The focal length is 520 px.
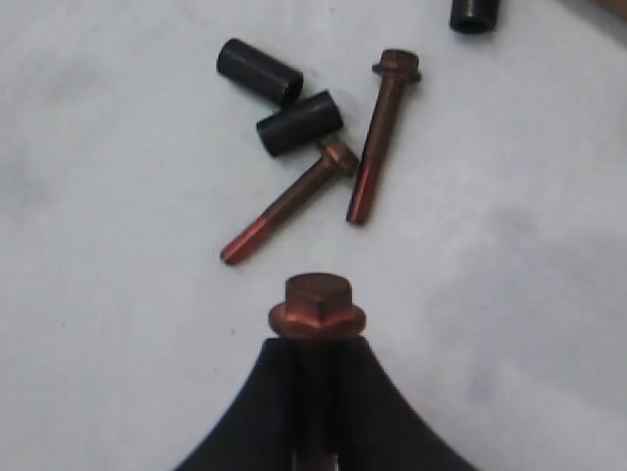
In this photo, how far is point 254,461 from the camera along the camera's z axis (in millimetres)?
72

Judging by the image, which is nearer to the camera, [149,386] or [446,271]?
[446,271]

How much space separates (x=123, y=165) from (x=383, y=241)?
0.123 metres

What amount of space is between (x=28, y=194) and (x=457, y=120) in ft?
0.653

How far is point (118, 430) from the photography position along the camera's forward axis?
0.242 m

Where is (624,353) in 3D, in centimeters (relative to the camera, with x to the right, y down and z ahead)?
(11.9, 4.5, 20.4)

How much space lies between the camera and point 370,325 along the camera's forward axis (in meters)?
0.221

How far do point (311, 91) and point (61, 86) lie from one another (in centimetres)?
12.0

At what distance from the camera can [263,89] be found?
0.212 metres

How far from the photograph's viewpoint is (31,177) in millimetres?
248

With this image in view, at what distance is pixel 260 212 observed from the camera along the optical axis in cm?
22.9

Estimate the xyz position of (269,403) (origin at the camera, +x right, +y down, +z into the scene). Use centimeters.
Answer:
(-0.7, 2.8, 8.8)

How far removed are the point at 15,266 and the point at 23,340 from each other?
0.116 feet

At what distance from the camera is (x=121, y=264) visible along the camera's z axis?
24.1 cm

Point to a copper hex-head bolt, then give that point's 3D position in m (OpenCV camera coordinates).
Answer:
(316, 305), at (0.001, 0.013, 0.100)

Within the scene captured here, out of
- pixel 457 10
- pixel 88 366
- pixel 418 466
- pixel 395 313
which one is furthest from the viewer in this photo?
pixel 88 366

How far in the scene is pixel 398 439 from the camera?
77mm

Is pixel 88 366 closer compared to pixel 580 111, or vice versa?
pixel 580 111
